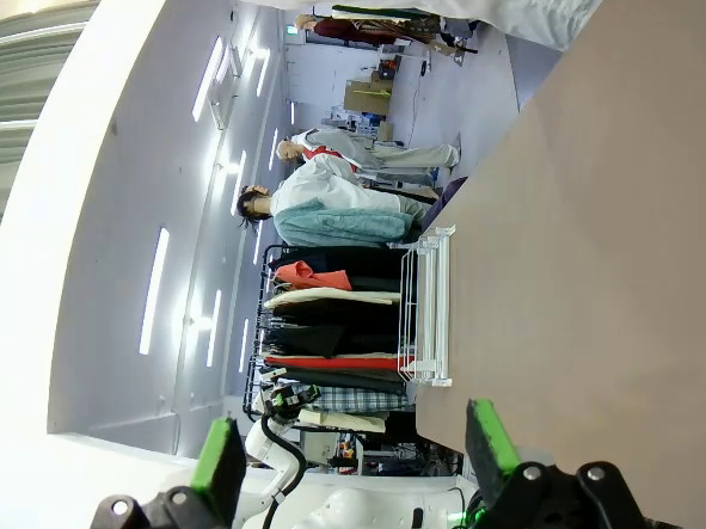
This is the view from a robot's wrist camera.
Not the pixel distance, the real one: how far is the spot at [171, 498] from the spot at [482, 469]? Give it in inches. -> Around 3.3 in.
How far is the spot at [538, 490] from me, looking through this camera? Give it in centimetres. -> Around 8.4 cm.
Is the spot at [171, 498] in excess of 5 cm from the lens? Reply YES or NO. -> YES.
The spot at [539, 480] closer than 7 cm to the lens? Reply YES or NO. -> NO.
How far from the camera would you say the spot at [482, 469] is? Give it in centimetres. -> Around 11.0 cm.
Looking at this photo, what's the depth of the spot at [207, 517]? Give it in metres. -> Around 0.083 m.
